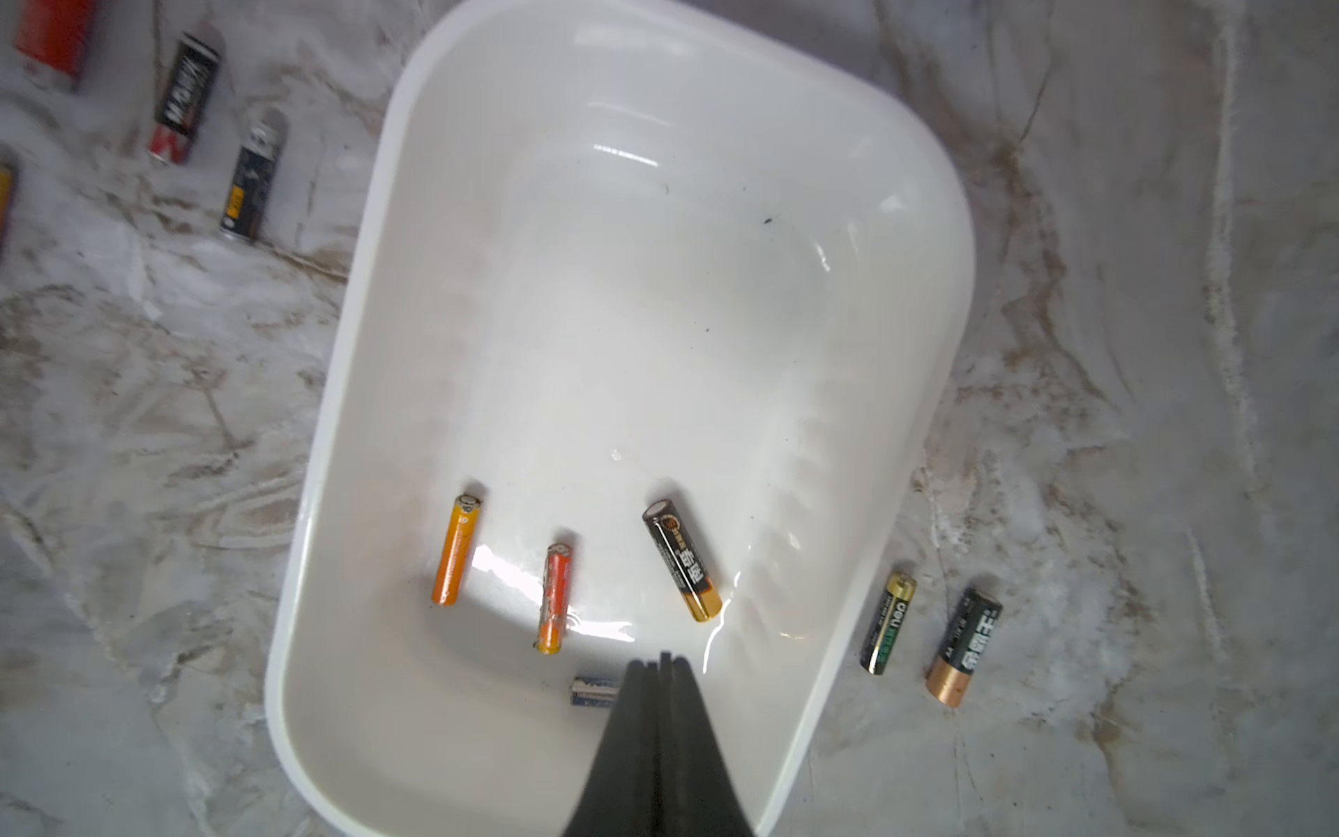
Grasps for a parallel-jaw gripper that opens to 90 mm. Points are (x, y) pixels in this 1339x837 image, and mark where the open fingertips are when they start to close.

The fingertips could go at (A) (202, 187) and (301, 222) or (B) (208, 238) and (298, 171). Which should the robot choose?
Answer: A

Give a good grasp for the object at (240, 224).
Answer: [[195, 182], [309, 227]]

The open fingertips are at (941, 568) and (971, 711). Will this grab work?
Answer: No

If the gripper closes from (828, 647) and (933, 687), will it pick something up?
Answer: No

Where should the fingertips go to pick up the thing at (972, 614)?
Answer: [[917, 709], [998, 572]]

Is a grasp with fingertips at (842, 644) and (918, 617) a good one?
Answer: No

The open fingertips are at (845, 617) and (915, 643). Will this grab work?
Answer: Yes

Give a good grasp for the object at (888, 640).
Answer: [[867, 687], [915, 554]]

